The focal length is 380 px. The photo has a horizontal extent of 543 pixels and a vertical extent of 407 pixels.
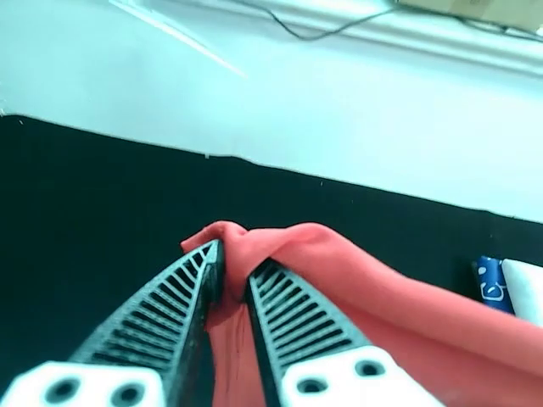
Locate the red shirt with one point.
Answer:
(365,289)

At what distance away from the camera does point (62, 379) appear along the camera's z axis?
6.9cm

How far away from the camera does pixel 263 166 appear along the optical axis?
2.295 feet

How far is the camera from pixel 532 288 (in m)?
0.446

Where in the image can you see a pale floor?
(255, 85)

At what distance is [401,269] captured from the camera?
56.2cm

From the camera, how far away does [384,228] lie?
62.7cm

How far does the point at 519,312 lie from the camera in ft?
1.433
